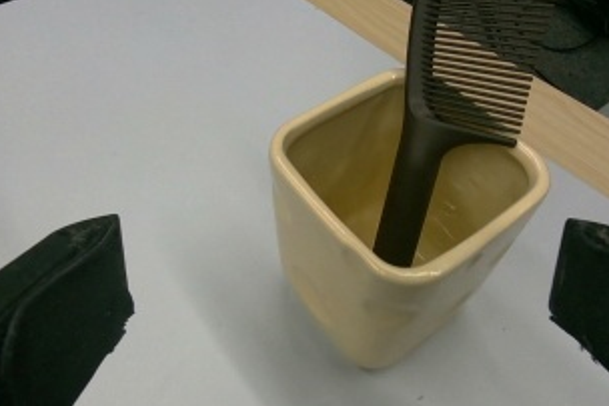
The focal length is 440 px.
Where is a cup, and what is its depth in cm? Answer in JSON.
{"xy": [379, 305], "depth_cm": 14.4}
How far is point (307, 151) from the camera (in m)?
0.181
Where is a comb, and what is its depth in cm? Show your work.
Location: (485, 3)
Opposite edges: (407, 100), (519, 123)
Size in the image = √((519 − 407)² + (123 − 100)²) = 114 px
Real size ≈ 4.2 cm
Depth = focal length × real size ÷ size in the image = 440 × 4.2 ÷ 114 = 16.2 cm
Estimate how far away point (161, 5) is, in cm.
41.3
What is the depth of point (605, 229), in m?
0.081
